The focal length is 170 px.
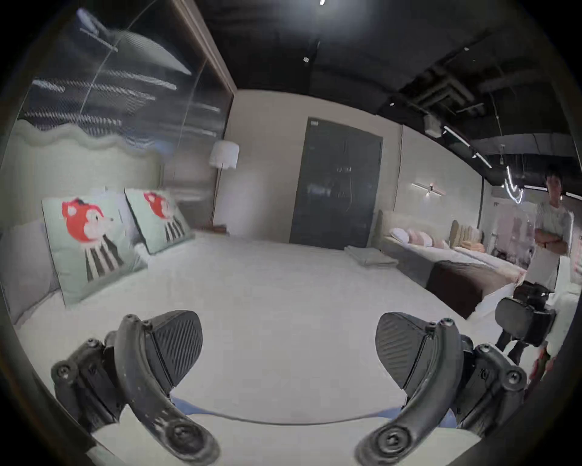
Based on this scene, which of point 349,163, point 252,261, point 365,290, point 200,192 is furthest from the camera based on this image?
point 349,163

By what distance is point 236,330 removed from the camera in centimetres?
38.9

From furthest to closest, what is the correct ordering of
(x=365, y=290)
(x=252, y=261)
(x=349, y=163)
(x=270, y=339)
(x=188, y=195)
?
(x=349, y=163), (x=188, y=195), (x=252, y=261), (x=365, y=290), (x=270, y=339)

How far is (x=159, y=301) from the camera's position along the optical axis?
401 mm

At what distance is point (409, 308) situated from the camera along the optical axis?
1.852 ft

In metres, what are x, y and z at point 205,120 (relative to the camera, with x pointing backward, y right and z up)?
(-1.824, -1.161, 1.521)

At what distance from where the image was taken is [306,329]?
43.4cm

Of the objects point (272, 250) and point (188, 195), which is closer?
point (272, 250)

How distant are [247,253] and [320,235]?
2.111 meters

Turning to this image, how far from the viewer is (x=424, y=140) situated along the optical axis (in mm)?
2624

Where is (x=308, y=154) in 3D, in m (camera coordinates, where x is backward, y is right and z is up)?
(-2.666, 0.284, 1.294)

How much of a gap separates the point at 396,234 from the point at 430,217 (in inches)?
55.00

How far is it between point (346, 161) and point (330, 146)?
0.376m

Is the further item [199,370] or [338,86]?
[338,86]

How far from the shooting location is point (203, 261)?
759 millimetres

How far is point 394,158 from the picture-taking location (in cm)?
271.9

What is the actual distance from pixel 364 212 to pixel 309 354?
9.600 ft

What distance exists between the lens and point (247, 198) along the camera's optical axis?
2.754 m

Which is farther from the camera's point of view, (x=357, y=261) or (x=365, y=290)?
(x=357, y=261)

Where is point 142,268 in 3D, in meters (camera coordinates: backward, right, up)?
(-0.524, -0.616, -0.150)

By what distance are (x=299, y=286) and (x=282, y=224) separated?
7.307 feet

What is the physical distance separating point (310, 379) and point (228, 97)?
11.309ft

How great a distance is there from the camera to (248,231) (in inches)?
112.59
